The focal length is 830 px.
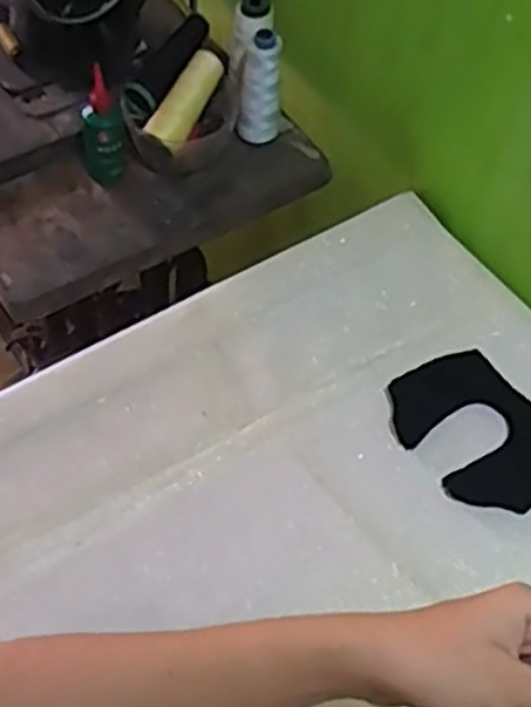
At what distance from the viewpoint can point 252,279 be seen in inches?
33.29

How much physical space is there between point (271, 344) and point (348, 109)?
37.8 cm

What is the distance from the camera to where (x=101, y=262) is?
87.9cm

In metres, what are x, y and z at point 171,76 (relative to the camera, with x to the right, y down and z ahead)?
(-0.104, -0.290, 0.950)

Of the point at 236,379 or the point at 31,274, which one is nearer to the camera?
the point at 236,379

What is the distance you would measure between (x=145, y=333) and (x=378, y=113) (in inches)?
16.68

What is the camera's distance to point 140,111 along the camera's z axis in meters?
0.924

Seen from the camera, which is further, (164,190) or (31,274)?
(164,190)

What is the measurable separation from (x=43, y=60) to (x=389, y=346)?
1.733ft

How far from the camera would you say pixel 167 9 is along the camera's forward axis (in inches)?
46.09

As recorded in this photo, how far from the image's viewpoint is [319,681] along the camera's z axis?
1.174 feet

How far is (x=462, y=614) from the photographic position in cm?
36.6

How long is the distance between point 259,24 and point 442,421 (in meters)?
0.473

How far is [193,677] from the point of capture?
0.360 m

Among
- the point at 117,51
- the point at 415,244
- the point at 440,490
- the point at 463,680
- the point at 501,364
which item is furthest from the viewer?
the point at 117,51

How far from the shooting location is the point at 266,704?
36.5cm

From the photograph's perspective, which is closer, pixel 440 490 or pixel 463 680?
pixel 463 680

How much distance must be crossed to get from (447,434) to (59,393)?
1.160 feet

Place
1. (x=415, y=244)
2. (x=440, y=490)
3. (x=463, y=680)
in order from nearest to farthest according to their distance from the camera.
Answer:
1. (x=463, y=680)
2. (x=440, y=490)
3. (x=415, y=244)

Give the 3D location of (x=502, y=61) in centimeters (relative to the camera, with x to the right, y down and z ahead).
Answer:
(19.9, -24.3, 79.5)

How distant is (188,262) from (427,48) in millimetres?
521

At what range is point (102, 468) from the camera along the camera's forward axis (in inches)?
28.27

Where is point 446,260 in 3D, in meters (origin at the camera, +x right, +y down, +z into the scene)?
(0.175, -0.086, 0.871)
